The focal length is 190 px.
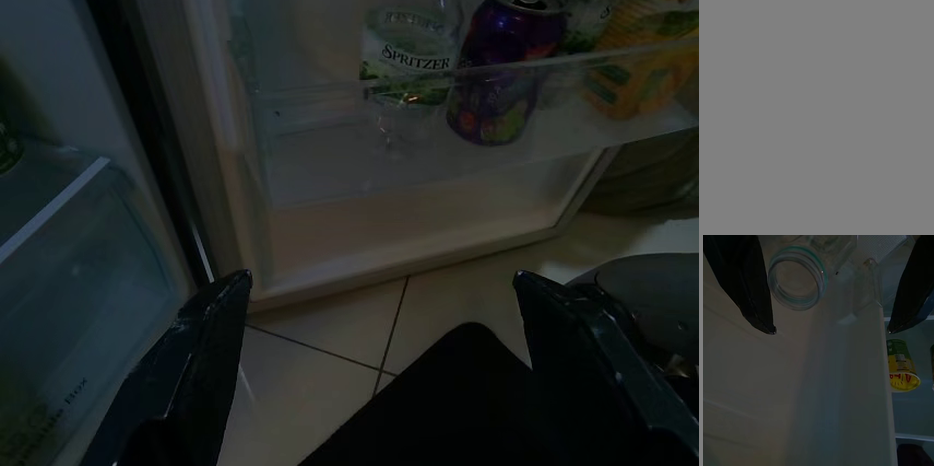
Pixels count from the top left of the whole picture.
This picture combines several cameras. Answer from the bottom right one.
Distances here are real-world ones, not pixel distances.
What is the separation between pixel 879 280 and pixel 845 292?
0.048 meters

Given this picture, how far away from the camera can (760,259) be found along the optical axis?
0.262ft

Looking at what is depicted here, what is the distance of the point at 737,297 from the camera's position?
0.075 m

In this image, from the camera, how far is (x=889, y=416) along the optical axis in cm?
15.7

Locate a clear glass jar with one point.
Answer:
[797,277]

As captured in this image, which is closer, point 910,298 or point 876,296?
point 910,298

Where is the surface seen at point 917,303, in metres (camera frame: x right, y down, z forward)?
(0.041, -0.019, 0.079)

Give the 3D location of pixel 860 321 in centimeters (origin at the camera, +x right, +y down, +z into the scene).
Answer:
(5.2, -3.5, 23.8)

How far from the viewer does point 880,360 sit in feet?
0.633

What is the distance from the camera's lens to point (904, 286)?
91mm

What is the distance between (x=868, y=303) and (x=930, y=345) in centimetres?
28.9

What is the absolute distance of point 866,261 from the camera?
0.268 meters

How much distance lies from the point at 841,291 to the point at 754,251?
0.214m

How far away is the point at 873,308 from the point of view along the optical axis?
9.47 inches

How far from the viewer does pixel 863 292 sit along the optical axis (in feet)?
0.854

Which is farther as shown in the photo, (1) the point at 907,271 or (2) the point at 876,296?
(2) the point at 876,296

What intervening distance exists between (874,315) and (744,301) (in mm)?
186
